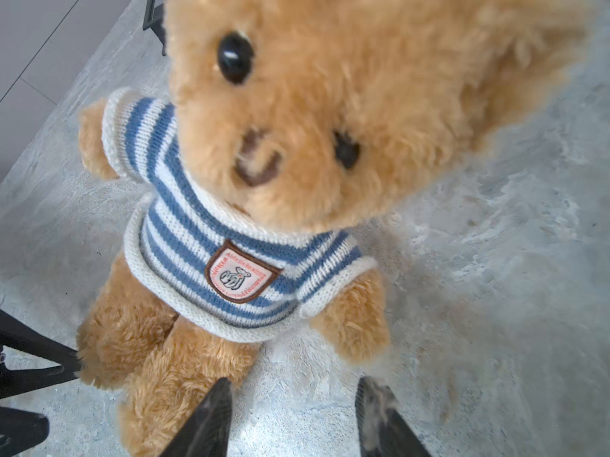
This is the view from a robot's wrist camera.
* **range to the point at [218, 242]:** 5 in
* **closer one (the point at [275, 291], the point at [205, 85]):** the point at [205, 85]
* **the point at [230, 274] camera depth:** 5 in
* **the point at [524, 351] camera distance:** 6 in
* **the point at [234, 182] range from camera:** 4 in
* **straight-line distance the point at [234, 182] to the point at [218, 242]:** 2 in
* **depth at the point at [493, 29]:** 3 in
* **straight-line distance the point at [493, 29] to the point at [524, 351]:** 6 in
